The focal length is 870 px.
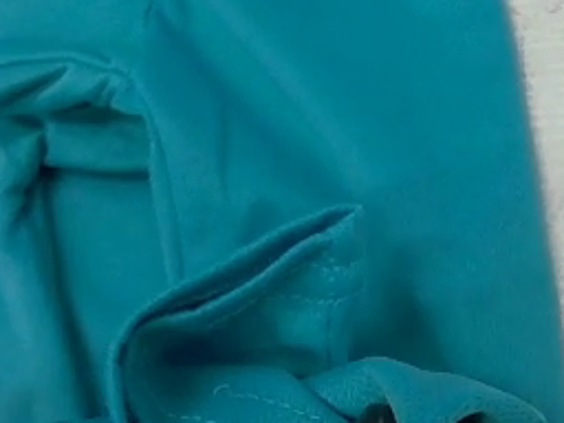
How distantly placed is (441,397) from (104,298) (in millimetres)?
131

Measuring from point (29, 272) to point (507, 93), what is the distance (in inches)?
5.43

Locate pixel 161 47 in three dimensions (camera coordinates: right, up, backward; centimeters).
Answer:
(-3.1, 4.3, -24.2)

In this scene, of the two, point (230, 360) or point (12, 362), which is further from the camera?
point (12, 362)

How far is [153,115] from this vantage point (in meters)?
0.233

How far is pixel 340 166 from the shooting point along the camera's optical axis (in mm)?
215

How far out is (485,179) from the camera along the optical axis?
0.209m

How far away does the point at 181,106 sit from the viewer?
0.233 meters

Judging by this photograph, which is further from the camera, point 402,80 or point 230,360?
point 402,80

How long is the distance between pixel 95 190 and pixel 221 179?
0.152ft

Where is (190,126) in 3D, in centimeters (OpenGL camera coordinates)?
(-2.3, 2.1, -23.1)

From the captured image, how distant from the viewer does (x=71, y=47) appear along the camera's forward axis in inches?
9.76

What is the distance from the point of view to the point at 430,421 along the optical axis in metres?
0.128

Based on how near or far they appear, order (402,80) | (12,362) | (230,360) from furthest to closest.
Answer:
1. (12,362)
2. (402,80)
3. (230,360)

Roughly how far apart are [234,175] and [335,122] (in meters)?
0.029

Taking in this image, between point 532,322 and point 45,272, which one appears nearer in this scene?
point 532,322

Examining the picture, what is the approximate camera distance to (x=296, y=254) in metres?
0.192

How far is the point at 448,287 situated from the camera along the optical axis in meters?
0.202

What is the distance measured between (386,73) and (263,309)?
72 mm

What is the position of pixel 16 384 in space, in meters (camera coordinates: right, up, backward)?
(-0.071, -0.047, -0.243)

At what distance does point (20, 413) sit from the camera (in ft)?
0.785

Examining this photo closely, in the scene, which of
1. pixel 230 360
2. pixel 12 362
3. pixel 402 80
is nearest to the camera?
pixel 230 360

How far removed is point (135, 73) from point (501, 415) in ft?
0.467
